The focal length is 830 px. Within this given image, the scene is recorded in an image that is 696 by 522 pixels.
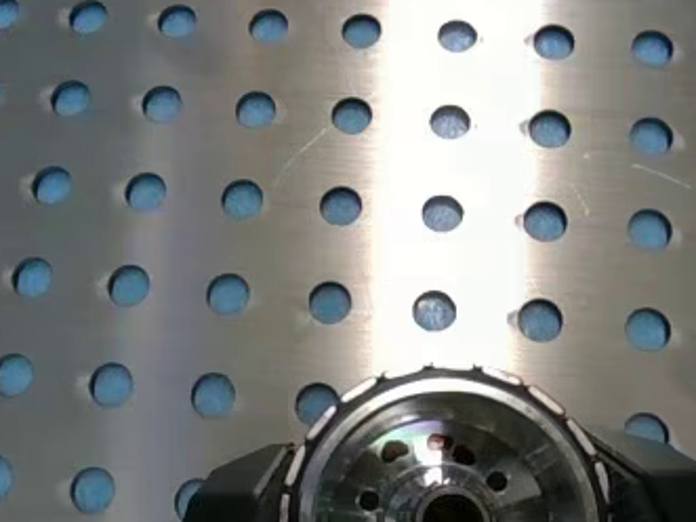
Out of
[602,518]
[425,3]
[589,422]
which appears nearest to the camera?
[602,518]

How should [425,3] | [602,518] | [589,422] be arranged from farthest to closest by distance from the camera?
[425,3]
[589,422]
[602,518]

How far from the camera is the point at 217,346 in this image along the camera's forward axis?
124 mm

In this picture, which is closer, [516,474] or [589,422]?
[516,474]

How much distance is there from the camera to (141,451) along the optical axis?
0.392 feet

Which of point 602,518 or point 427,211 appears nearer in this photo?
point 602,518

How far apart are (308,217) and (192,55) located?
36mm

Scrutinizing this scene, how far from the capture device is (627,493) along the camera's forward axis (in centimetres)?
7.9

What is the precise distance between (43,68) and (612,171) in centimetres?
9.6

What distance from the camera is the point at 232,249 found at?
13.0 cm

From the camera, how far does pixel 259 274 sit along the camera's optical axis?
128mm

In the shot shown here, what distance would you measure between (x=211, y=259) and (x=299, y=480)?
5.1 cm

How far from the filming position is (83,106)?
0.470 ft

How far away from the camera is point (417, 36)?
141 millimetres

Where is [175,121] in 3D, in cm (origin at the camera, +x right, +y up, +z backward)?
(-2.8, 2.3, -13.9)

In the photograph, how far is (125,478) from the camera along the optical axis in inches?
4.65

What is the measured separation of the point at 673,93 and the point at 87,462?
0.107m

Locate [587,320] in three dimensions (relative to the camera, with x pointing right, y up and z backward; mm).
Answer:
(35, -9, -121)

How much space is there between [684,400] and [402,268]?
0.148 ft

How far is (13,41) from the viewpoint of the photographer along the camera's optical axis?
14.8 centimetres

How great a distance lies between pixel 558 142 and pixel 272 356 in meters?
0.056

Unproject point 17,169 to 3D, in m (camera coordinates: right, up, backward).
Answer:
(-0.055, 0.015, -0.139)

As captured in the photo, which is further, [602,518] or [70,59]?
[70,59]
